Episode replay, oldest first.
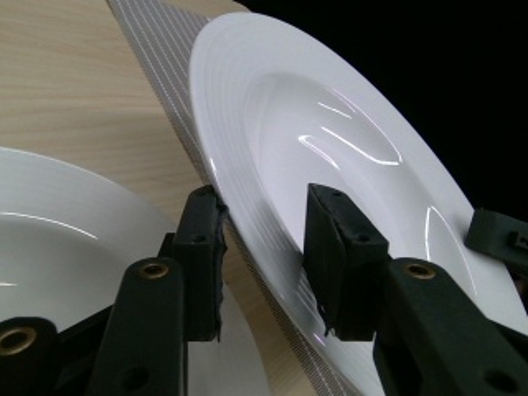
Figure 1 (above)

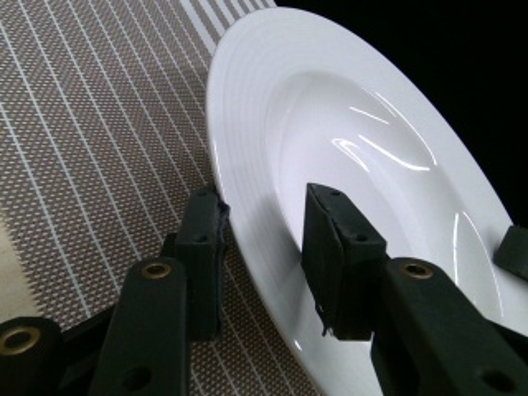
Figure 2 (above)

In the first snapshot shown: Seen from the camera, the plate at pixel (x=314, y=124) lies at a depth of 0.214 m.
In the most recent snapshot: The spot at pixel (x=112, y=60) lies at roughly 0.176 m from the camera.
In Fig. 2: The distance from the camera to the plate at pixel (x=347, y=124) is 0.208 m.
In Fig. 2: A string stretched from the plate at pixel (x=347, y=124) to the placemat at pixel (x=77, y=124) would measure 0.141 m.
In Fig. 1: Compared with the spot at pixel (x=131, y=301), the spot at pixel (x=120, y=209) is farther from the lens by 0.096 m.
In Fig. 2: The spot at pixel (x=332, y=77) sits 0.192 m from the camera.
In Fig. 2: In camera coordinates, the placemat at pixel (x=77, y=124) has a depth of 0.144 m.
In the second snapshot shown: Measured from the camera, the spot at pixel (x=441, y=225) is 0.220 m away.
